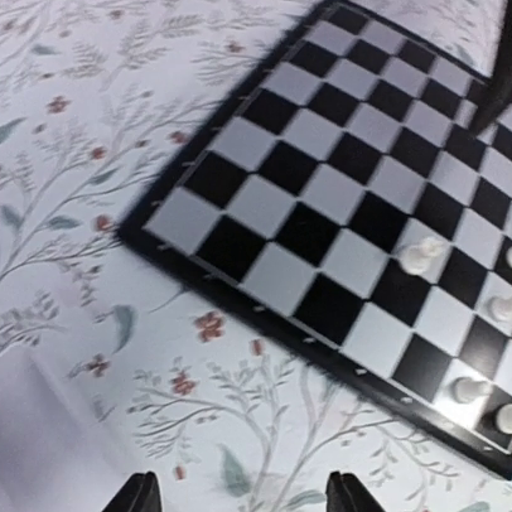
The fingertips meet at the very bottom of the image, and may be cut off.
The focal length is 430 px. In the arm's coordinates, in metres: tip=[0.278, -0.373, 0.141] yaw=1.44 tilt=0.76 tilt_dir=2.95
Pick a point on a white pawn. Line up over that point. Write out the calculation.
White pawn: pixel (505, 309)
Where the gripper would land: (229, 446)
Offset right in the picture ≈ 0.165 m
Offset up in the picture ≈ 0.071 m
Picture right, in the arm's axes = (cos(yaw), sin(yaw)) = (cos(1.44), sin(1.44)) = (0.130, 0.991)
Picture up, in the arm's axes = (-sin(yaw), cos(yaw)) = (-0.991, 0.130)
Move = offset right × picture right + offset up × picture up = 0.165 × (0.130, 0.991) + 0.071 × (-0.991, 0.130) = (-0.049, 0.173) m
Target = tip + move = (0.278, -0.373) + (-0.049, 0.173) = (0.229, -0.200) m
Length of the move = √((-0.049)² + 0.173²) = 0.180 m
Lined up to begin with (within 0.02 m)? 0.180 ≥ 0.02, so no
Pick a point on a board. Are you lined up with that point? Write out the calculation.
Board: pixel (339, 158)
Where the gripper would land: (229, 446)
Offset right in the picture ≈ 0.067 m
Offset up in the picture ≈ 0.170 m
Picture right, in the arm's axes = (cos(yaw), sin(yaw)) = (cos(1.44), sin(1.44)) = (0.130, 0.991)
Picture up, in the arm's axes = (-sin(yaw), cos(yaw)) = (-0.991, 0.130)
Move = offset right × picture right + offset up × picture up = 0.067 × (0.130, 0.991) + 0.170 × (-0.991, 0.130) = (-0.160, 0.088) m
Target = tip + move = (0.278, -0.373) + (-0.160, 0.088) = (0.118, -0.285) m
Length of the move = √((-0.160)² + 0.088²) = 0.183 m
Lined up (within 0.02 m)? 0.183 ≥ 0.02, so no
